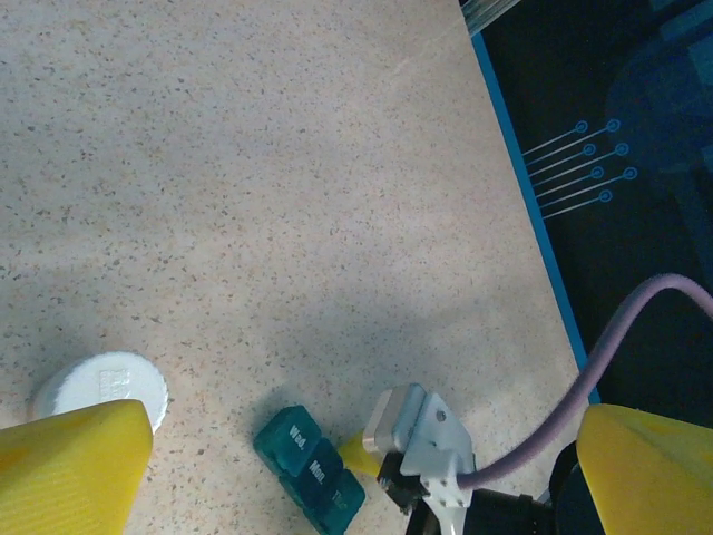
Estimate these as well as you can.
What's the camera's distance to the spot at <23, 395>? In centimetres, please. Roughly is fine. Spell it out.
Twenty-two centimetres.
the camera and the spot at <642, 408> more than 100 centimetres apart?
No.
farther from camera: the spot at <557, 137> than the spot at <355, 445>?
Yes.
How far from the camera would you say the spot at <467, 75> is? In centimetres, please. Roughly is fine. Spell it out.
Sixty-five centimetres.
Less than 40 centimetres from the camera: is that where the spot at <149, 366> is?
Yes.
